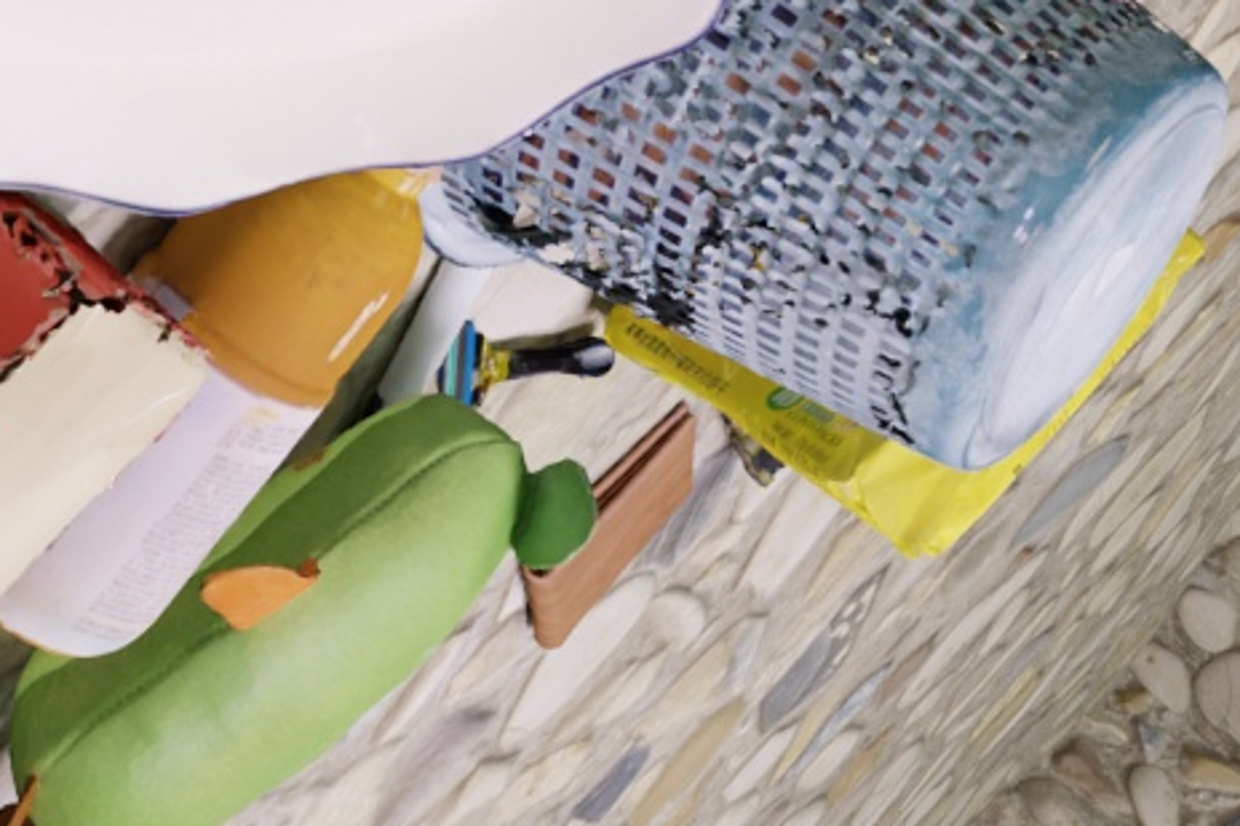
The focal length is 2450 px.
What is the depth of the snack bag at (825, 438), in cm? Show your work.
Opposite edges: (604, 333), (1200, 256)
Physical span across the line of sight ~ 23.3 cm
Span in pixels = sqrt((1200 - 604)**2 + (333 - 256)**2) = 601 px
Depth = focal length * physical span / span in pixels = 2450 * 23.3 / 601 = 95.0 cm
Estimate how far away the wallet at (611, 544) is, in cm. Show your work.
Opposite edges: (697, 425), (530, 625)
Physical span across the line of sight ~ 12.7 cm
Span in pixels = sqrt((697 - 530)**2 + (625 - 425)**2) = 261 px
Depth = focal length * physical span / span in pixels = 2450 * 12.7 / 261 = 119.2 cm
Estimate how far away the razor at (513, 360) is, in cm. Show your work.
Opposite edges: (440, 363), (610, 371)
Physical span across the line of sight ~ 6.7 cm
Span in pixels = sqrt((610 - 440)**2 + (371 - 363)**2) = 170 px
Depth = focal length * physical span / span in pixels = 2450 * 6.7 / 170 = 96.6 cm
